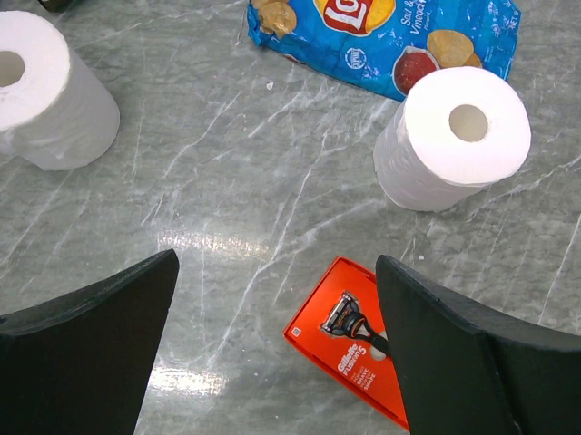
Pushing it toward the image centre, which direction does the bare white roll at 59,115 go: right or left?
Right

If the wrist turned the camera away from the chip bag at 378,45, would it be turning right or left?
Left

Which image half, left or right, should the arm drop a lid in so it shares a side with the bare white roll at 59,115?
Left

